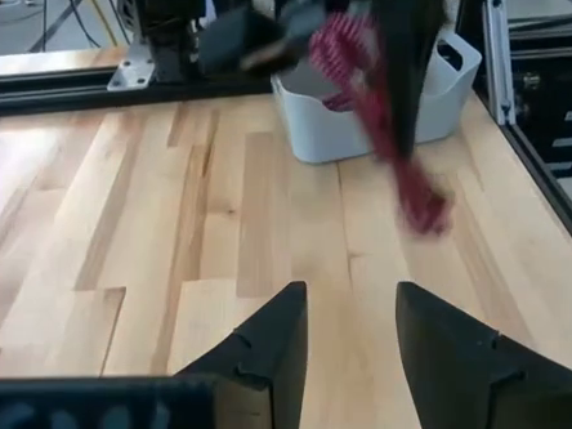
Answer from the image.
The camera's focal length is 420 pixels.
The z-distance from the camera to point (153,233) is 374 mm.
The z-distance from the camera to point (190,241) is 364 mm.
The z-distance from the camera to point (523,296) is 292 mm.
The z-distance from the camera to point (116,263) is 354 mm.
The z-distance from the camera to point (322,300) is 308 mm.
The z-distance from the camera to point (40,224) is 396 mm.
